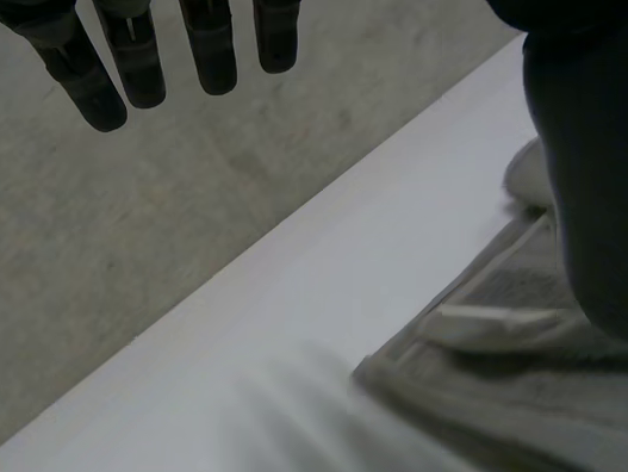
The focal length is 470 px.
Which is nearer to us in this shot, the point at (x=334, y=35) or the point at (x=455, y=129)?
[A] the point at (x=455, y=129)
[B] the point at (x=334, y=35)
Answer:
[A]
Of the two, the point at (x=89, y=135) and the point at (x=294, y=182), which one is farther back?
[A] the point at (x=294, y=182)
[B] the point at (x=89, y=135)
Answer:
[A]
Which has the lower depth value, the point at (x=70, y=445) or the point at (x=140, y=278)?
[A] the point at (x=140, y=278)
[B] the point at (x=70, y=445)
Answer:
[B]
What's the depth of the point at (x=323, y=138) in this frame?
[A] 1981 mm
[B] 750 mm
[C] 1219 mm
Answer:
[B]
